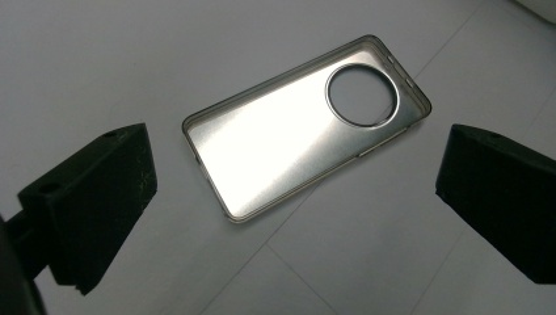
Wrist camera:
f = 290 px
I want to know how far the case located at (304, 127) is from the camera. Tell me briefly.
Answer: I'd say 204 mm.
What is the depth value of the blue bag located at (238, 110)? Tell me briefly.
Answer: I can't find the blue bag in this picture.
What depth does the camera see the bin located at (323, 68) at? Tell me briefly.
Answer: The camera can't see the bin from here.
At what distance from the camera does point (102, 92) appear? Tell me briefly.
Answer: Maybe 198 mm.
